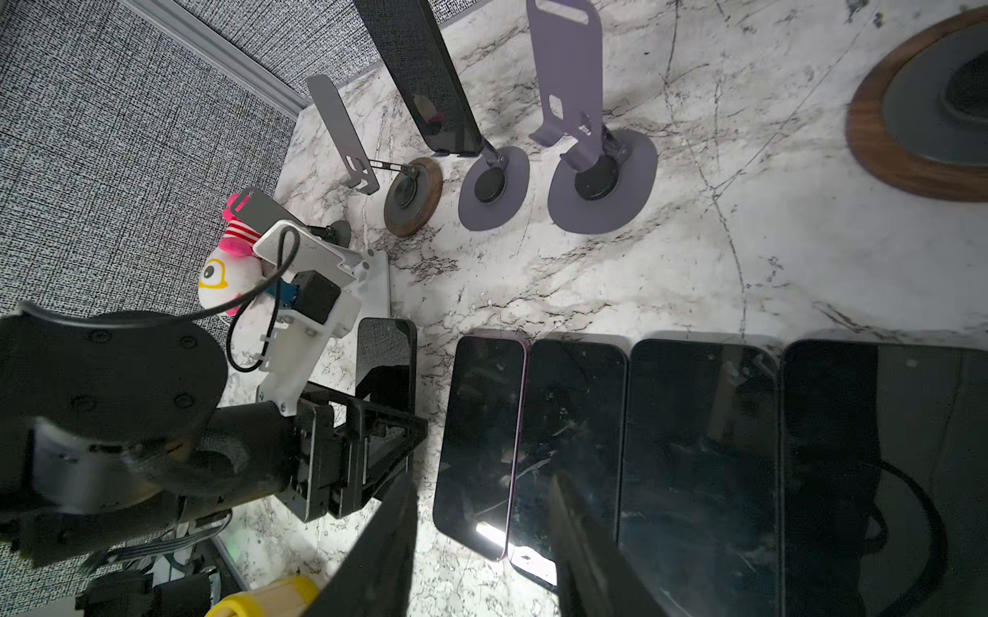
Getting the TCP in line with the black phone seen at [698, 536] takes 11.4 centimeters to the right and 9.5 centimeters down.
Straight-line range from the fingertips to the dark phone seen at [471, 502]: 18.9 centimeters.
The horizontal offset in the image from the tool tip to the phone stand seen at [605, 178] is 9.9 centimeters to the right.
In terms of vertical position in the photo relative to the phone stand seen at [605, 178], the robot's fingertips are further down.
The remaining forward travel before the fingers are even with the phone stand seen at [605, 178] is 20.9 centimeters.
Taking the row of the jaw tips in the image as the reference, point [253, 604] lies below it.
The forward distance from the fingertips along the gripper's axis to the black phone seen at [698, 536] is 4.3 centimeters.
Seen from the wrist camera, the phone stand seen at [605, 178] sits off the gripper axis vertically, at 4.4 centimeters up.
